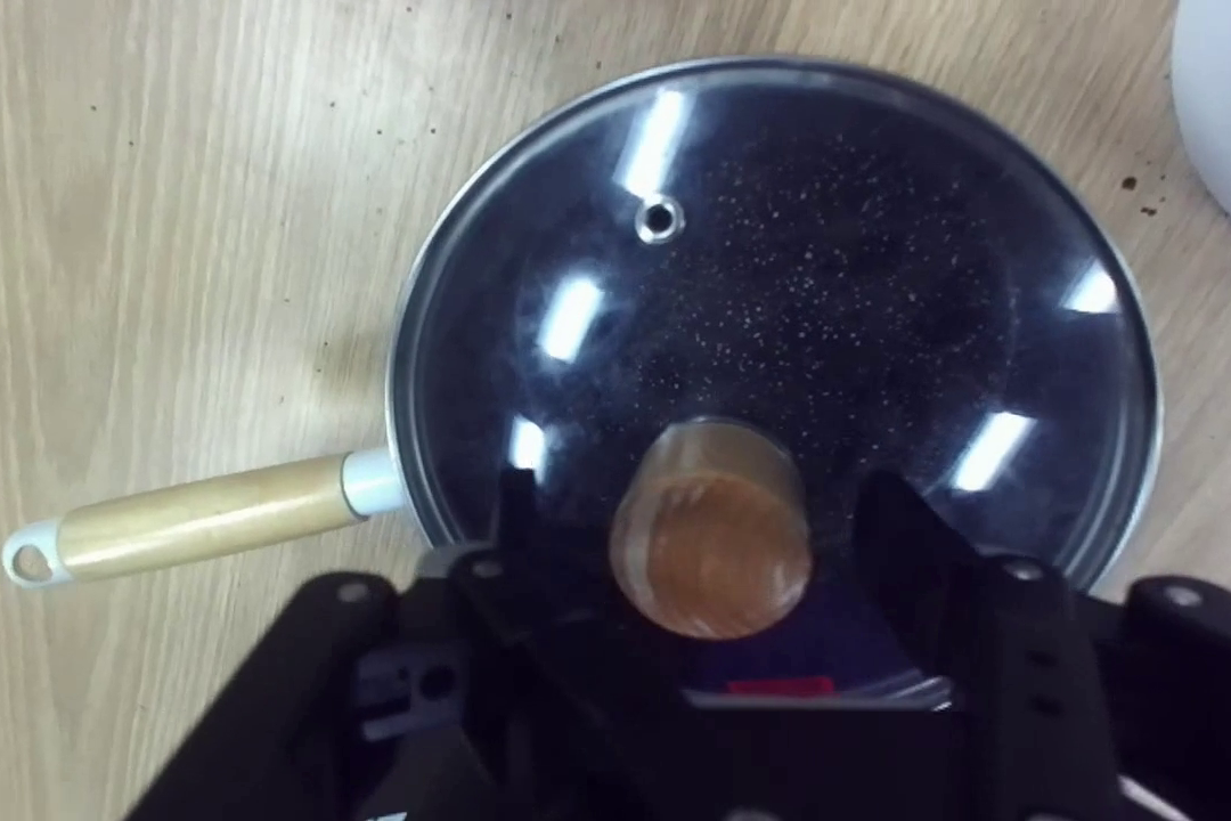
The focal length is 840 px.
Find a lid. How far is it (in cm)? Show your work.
Position in the image: (765, 246)
Opposite edges: (461, 195), (1114, 551)
Span in the image = √((1114 - 461)² + (551 - 195)²) = 744 px
Physical span ≈ 15.6 cm
Distance from the camera = focal length · physical span / span in the image = 840 · 15.6 / 744 = 17.6 cm
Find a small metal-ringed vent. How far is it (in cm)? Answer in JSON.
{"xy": [659, 214], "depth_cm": 16.9}
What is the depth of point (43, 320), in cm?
34.3
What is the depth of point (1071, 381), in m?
0.166
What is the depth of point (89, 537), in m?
0.267
